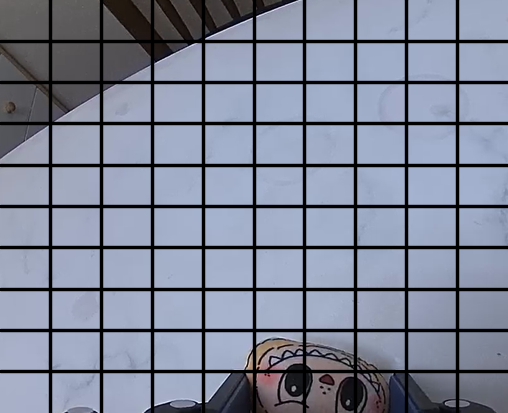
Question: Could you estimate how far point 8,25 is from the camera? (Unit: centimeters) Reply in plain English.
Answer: Measured from the camera, point 8,25 is 88.2 cm away.

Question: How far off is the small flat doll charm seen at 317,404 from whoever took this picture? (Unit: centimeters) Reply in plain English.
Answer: The camera is separated from the small flat doll charm seen at 317,404 by 12.3 cm.

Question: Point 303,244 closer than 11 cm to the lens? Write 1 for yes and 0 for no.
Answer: 0

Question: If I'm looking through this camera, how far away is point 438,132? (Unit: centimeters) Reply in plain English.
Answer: The estimated depth of point 438,132 from the camera is 20.9 cm.

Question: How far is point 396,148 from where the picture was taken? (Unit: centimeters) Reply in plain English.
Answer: The distance from the camera to point 396,148 is 21.5 cm.

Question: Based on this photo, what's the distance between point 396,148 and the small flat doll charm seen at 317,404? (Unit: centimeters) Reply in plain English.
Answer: The direct distance between point 396,148 and the small flat doll charm seen at 317,404 works out to 13.4 cm.

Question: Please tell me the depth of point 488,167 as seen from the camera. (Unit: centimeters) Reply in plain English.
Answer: The camera depth at point 488,167 is 19.0 cm.

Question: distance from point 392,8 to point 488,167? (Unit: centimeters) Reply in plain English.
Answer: Point 392,8 and point 488,167 sit about 13.2 cm from each other.

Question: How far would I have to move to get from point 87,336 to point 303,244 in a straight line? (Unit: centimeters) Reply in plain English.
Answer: Point 303,244 lies at a distance from point 87,336 of about 13.1 cm.

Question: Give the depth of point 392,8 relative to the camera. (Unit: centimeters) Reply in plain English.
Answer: The z-distance from the camera to point 392,8 is 26.4 cm.

